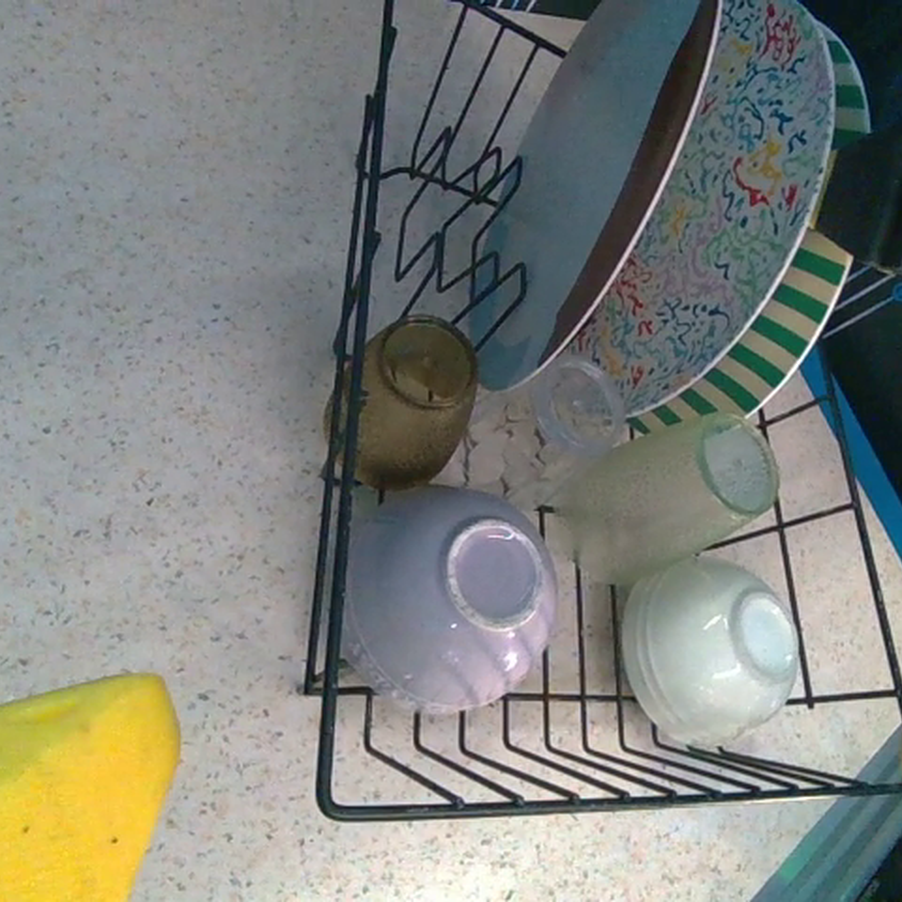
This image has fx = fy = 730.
**In terms of the image's left and right, which way does the pale translucent cup located at (658, 498) go to reach the dish rack located at (337, 564)?**
left

**relative to the brown cup located at (404, 399), is the pale translucent cup located at (658, 498) left or right in the picture?**
right

**Euclidean distance to the gripper's fingertips: which is smaller, that of the lilac bowl located at (442, 598) or that of the white bowl located at (713, 645)? Name the object.**
the lilac bowl

**On the screen, to get to the lilac bowl located at (442, 598), which vertical direction does the brown cup located at (404, 399) need to take?**
down

**Can you tell whether the dish rack located at (337, 564) is farther from the camera or closer to it than the white bowl located at (713, 645)?**
closer

**Suppose the gripper extends 11 cm forward. Do the fingertips end up beyond the point level with the brown cup located at (404, 399)? Yes or no?**
no

**Picture the gripper moving 47 cm forward the way it points: would its fingertips end up short of the pale translucent cup located at (658, 498)? Yes or no?**
no

